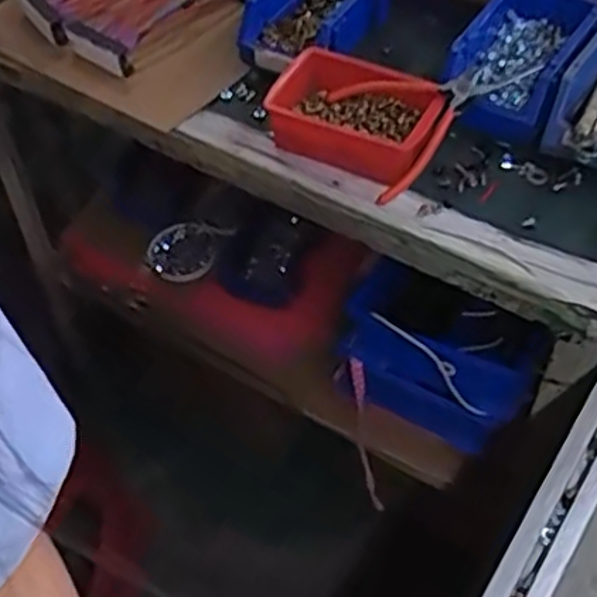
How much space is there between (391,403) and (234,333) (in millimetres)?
271

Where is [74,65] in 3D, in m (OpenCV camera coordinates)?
(-0.242, -0.250, 0.894)

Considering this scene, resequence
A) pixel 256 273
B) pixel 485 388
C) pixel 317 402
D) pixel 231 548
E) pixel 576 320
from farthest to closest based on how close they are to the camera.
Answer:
1. pixel 231 548
2. pixel 256 273
3. pixel 317 402
4. pixel 485 388
5. pixel 576 320

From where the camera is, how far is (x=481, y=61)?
827mm

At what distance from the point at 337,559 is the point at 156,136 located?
775mm

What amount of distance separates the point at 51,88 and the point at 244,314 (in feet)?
1.353

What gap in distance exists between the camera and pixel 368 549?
4.218 feet

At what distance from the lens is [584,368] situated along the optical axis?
2.354 feet

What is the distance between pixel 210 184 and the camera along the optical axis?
1209 mm

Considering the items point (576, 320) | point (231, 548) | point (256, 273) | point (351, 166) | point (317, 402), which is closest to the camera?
point (576, 320)

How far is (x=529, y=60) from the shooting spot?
820 millimetres

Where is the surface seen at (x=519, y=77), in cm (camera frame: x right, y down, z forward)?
(20.8, -20.8, 80.3)

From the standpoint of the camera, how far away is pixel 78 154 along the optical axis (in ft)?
3.964

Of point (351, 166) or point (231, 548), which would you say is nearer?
point (351, 166)

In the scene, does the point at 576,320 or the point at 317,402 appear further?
the point at 317,402

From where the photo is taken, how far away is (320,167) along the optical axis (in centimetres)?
78.7

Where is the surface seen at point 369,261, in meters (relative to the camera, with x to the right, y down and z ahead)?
(0.090, -0.047, 1.069)

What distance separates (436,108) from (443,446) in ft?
1.320

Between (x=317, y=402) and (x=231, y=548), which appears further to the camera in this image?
(x=231, y=548)

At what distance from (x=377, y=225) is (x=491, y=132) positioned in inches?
5.74

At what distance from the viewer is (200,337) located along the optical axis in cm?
116.3

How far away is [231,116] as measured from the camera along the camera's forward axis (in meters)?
0.857

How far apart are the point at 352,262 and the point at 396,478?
35.0 cm
